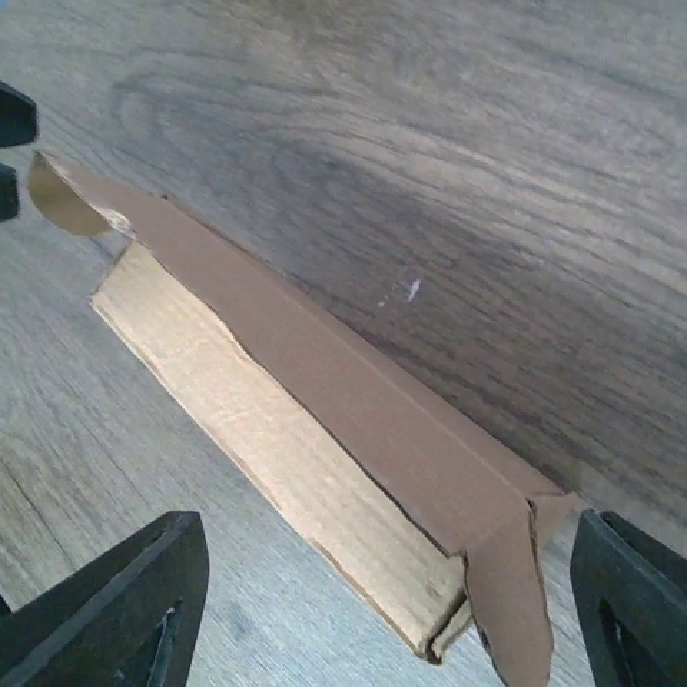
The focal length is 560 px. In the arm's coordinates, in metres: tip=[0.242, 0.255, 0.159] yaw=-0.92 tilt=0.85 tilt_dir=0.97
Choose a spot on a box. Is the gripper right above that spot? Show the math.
Box: at (430, 515)
Spot straight below the gripper: (398, 545)
Offset right in the picture ≈ 0.004 m
Offset up in the picture ≈ 0.006 m
Picture right, in the arm's axes = (cos(yaw), sin(yaw)) = (cos(-0.92), sin(-0.92)) = (0.606, -0.796)
Picture up, in the arm's axes = (-sin(yaw), cos(yaw)) = (0.796, 0.606)
Move = offset right * picture right + offset up * picture up = 0.004 * (0.606, -0.796) + 0.006 * (0.796, 0.606) = (0.007, 0.000) m
Goal = tip + move = (0.242, 0.255) + (0.007, 0.000) = (0.249, 0.255) m
Length of the move = sqrt(0.007^2 + 0.000^2) = 0.007 m
Lined up (within 0.02 m)? 0.007 < 0.02, so yes
